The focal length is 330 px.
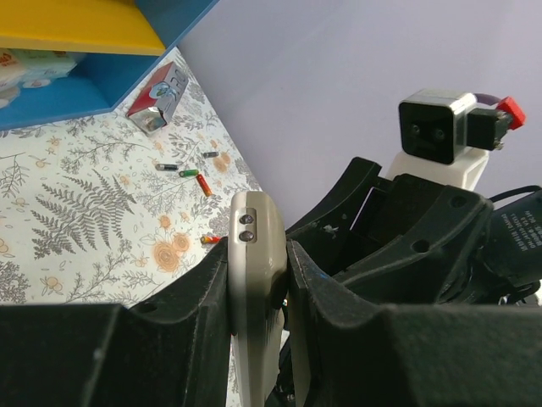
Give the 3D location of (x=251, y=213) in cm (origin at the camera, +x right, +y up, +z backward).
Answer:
(-0.5, -0.2, -12.2)

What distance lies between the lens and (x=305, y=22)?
0.710 metres

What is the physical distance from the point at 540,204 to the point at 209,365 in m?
0.245

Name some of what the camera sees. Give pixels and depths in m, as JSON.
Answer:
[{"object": "spare batteries", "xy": [193, 172], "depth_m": 0.592}]

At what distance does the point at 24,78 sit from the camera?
0.352 metres

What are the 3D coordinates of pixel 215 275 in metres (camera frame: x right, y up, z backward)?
(-0.015, -0.021, -0.100)

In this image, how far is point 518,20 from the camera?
1.883ft

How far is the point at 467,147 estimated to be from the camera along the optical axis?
0.211 meters

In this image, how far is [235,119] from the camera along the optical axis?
0.828m

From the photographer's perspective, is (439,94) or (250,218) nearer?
(250,218)

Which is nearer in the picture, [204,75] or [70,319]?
[70,319]

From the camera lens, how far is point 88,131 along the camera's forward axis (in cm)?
45.3

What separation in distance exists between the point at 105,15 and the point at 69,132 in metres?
0.154

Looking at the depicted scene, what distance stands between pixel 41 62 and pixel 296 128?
0.526 m

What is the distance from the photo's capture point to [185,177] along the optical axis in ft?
1.896

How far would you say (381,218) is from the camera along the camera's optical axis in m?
0.221

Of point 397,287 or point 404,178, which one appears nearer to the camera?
point 397,287

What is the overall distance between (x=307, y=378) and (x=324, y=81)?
2.406 ft
